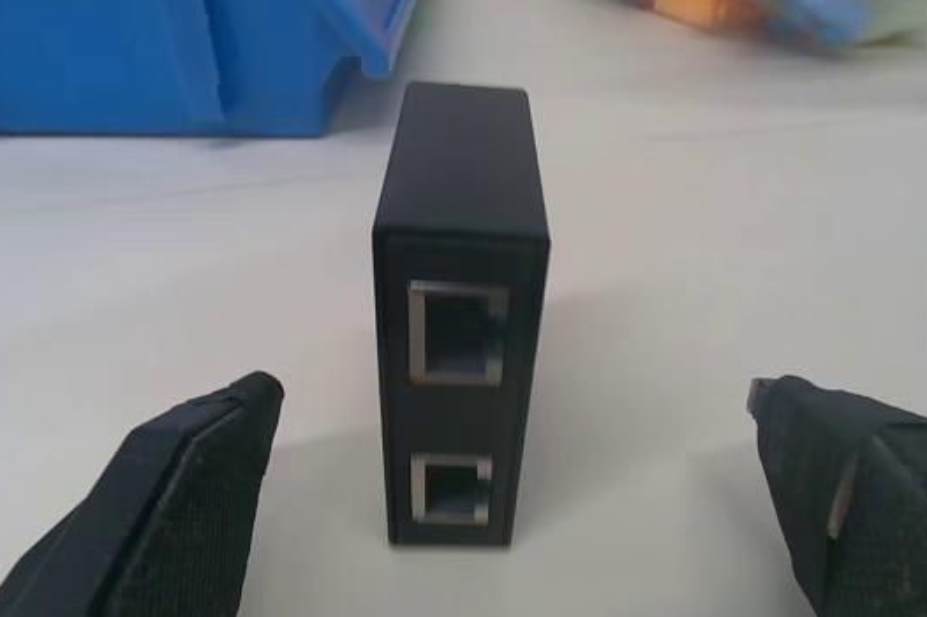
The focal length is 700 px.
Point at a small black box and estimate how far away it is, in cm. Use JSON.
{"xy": [462, 237], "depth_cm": 7.6}
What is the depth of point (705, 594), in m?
0.101
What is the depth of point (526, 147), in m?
0.095
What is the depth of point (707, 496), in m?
0.115
